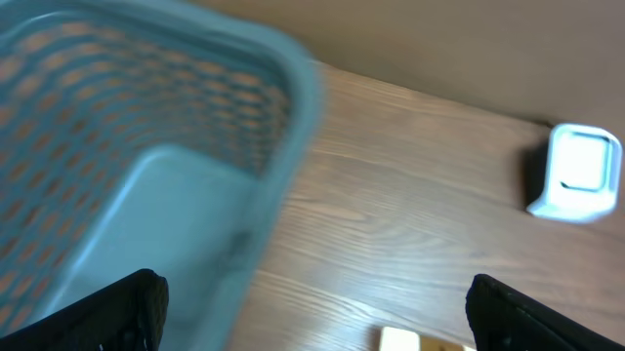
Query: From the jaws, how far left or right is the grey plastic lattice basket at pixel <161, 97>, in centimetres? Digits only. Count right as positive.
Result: -17.7
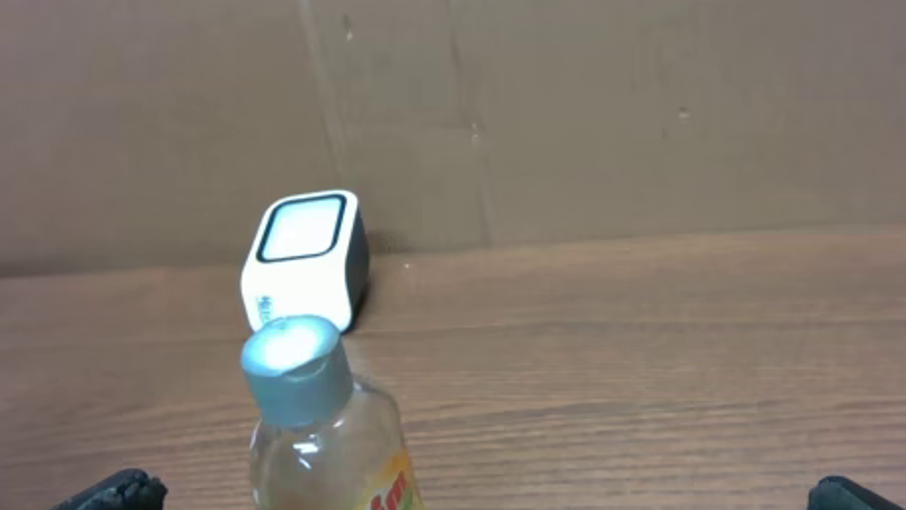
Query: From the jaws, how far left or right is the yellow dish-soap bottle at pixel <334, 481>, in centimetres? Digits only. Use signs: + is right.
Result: -5.5
